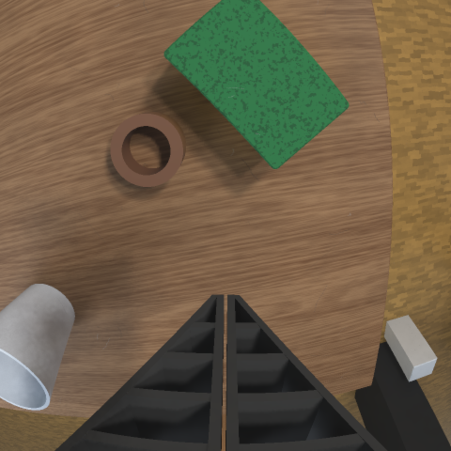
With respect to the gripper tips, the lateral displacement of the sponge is 17 millimetres to the right.
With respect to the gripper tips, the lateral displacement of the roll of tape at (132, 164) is 63 millimetres to the left.
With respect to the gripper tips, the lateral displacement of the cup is 144 millimetres to the left.
